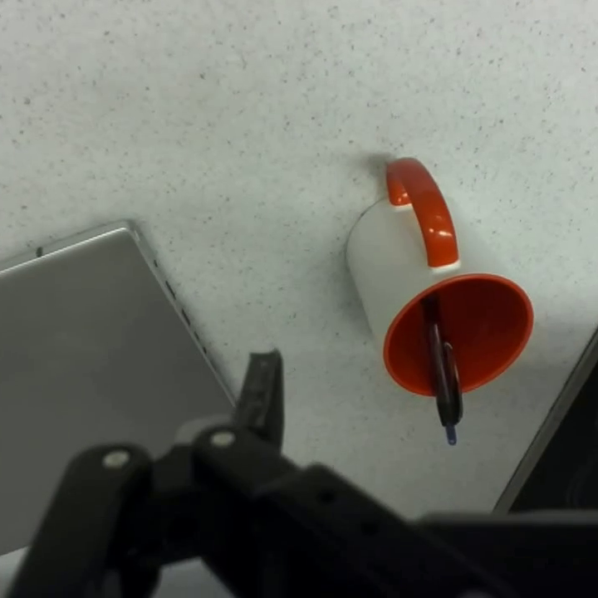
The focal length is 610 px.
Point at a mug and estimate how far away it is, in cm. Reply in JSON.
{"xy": [414, 258], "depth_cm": 32.0}
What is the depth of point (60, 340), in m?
0.379
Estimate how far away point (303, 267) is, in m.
0.402
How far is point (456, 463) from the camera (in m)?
0.556
